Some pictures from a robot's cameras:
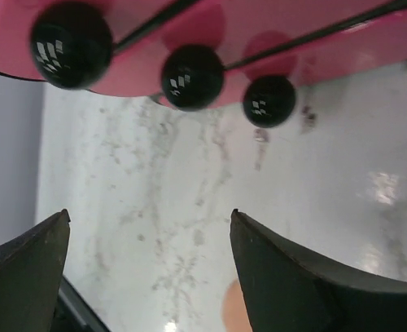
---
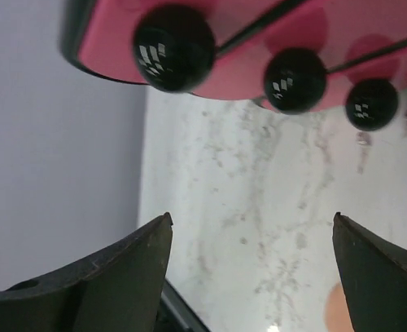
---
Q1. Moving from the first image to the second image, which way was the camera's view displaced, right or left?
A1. left

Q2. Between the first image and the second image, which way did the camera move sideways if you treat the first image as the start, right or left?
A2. left

